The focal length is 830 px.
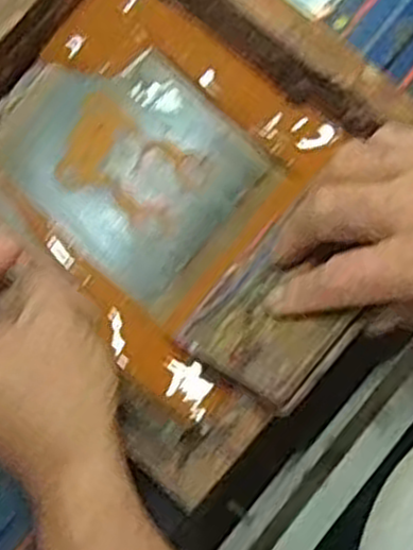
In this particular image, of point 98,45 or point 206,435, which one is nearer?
point 206,435

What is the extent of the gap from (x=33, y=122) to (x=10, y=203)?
0.166 ft

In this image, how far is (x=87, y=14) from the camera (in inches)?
19.83

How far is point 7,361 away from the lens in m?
0.373

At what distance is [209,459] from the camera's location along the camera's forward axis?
0.412m

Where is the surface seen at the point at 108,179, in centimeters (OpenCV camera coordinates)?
(-5.8, -5.6, 48.9)

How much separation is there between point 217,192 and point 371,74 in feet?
0.344

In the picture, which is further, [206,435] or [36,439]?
[206,435]

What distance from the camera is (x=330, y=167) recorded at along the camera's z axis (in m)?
0.400

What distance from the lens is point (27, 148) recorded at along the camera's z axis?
488 mm

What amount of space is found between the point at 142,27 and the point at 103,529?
0.972 feet

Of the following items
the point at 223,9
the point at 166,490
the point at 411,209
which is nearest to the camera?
the point at 411,209

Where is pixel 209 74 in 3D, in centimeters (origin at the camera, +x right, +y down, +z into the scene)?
(0.1, -11.8, 50.1)

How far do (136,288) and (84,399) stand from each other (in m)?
0.107

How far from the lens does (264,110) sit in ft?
1.639

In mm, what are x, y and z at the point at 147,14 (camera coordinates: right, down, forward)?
(-36, -156, 505)

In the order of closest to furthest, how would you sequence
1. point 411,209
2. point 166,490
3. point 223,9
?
point 411,209 → point 166,490 → point 223,9

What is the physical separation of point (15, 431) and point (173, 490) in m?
0.087

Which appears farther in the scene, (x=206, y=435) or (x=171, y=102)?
(x=171, y=102)

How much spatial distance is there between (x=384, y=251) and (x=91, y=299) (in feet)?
0.576

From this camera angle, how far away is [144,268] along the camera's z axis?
0.477 metres

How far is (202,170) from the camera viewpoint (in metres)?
0.493

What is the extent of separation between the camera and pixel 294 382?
39.2cm
